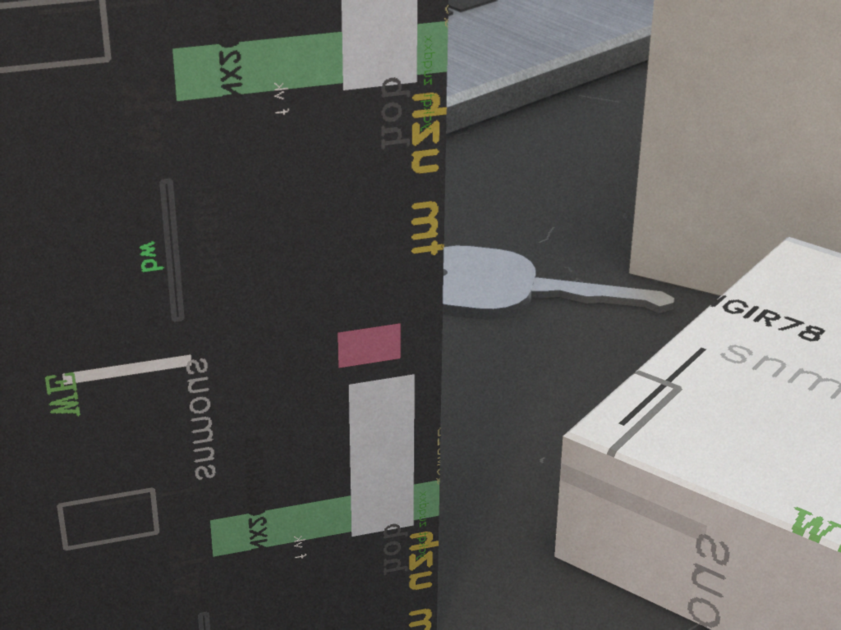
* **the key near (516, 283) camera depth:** 14 inches.
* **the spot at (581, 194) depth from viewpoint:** 16 inches.
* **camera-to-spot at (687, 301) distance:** 14 inches.
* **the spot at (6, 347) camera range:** 8 inches.
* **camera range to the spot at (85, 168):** 8 inches.
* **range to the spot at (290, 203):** 8 inches.
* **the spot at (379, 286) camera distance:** 9 inches.
